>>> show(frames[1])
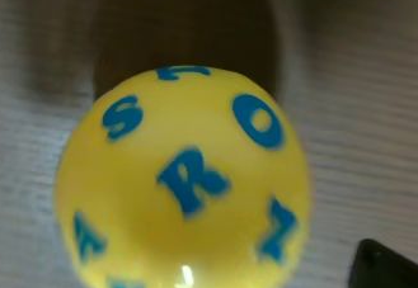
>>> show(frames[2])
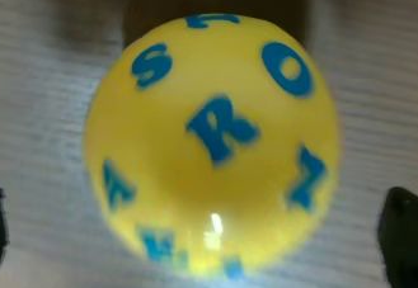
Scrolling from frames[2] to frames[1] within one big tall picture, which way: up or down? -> Up
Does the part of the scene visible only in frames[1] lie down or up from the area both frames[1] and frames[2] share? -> Up
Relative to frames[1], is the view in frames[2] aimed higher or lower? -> Lower
